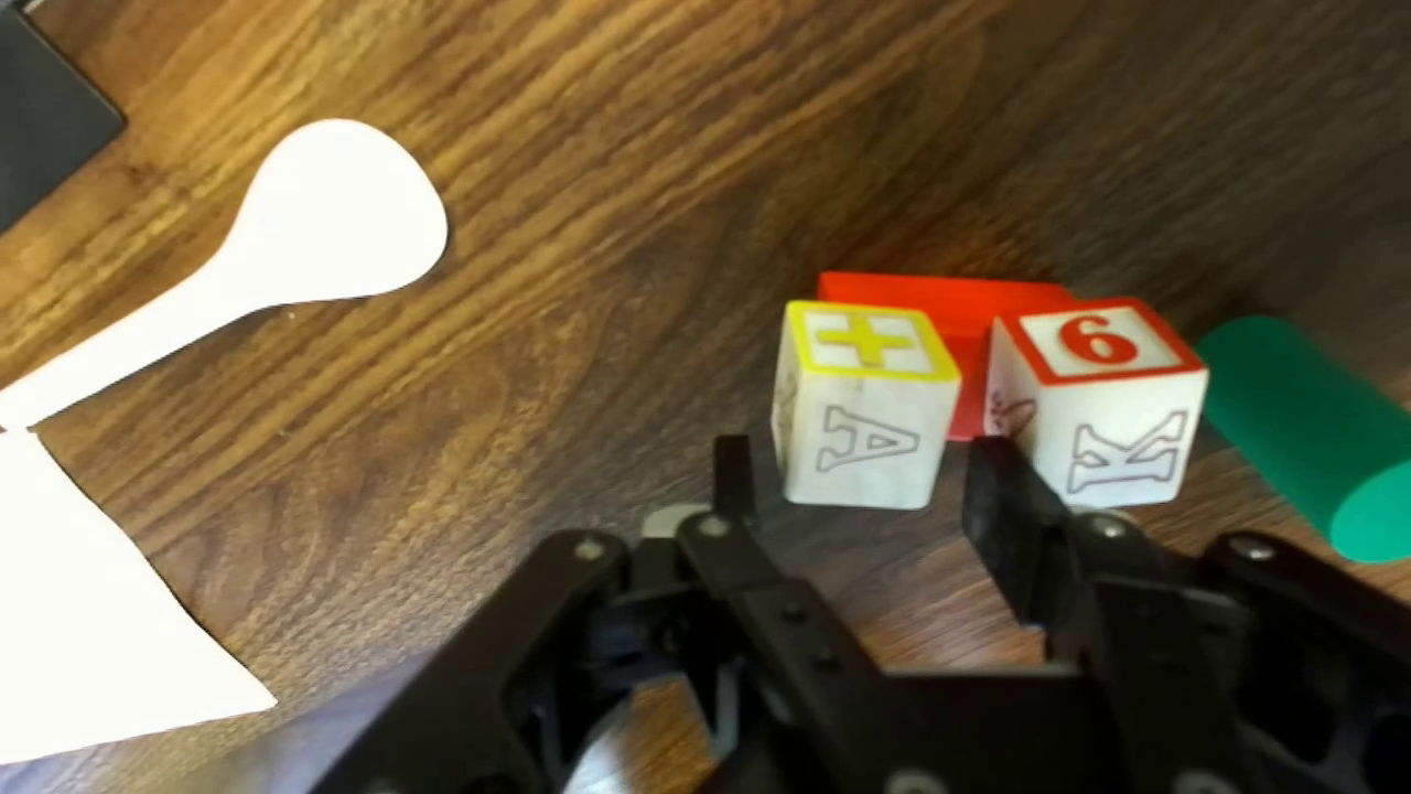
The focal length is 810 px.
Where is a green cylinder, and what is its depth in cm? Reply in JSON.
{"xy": [1311, 441], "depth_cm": 16.9}
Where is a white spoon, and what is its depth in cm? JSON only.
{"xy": [330, 211], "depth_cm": 17.7}
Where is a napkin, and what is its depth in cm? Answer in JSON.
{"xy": [99, 618], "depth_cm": 25.9}
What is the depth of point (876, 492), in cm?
15.6
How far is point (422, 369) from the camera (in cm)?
20.9
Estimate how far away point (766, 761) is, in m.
0.083
